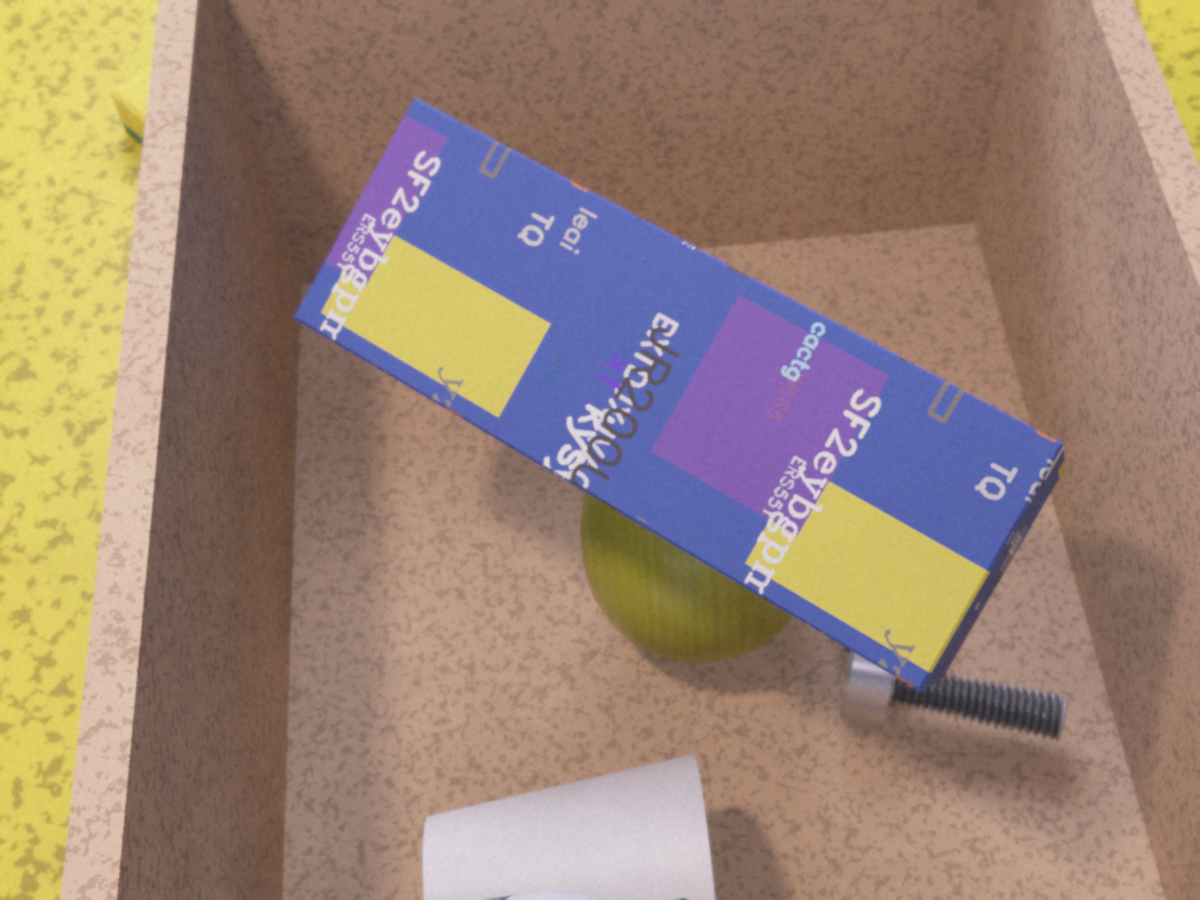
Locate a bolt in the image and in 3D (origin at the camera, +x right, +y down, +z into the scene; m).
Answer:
(951, 696), at (0.113, 0.079, 0.537)

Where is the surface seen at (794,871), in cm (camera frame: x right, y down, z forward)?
(6.2, 13.3, 52.8)

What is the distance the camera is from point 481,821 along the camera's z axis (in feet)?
1.571

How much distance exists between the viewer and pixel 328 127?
0.609 m

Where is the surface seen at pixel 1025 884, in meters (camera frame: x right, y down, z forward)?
(0.133, 0.136, 0.522)

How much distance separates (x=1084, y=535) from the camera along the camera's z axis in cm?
56.7

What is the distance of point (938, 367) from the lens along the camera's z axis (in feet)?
2.097

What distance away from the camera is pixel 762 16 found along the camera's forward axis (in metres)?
0.583

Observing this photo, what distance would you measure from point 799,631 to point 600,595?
0.082 m

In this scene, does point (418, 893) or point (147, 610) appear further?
point (418, 893)

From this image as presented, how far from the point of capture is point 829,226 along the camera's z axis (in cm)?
67.5

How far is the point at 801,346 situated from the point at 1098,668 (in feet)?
0.667

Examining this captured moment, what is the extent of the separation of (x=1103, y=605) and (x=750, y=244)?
0.701 feet

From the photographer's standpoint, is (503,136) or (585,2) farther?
(503,136)

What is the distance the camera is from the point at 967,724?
554 millimetres

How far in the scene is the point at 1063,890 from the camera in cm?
52.0

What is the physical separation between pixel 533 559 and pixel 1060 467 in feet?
0.691

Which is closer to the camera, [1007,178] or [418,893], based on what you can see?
[418,893]
